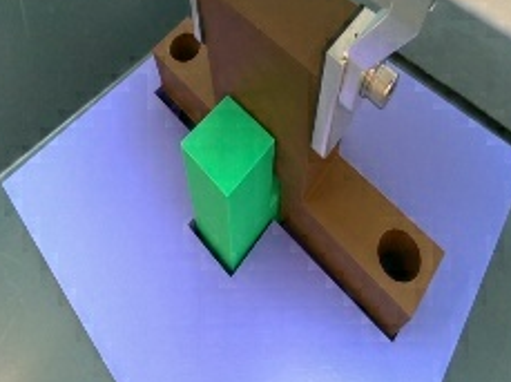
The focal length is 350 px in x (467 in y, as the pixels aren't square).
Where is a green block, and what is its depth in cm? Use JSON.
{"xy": [228, 179], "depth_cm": 14.5}
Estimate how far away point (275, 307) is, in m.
0.17
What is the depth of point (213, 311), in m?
0.17
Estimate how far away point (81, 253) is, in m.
0.18
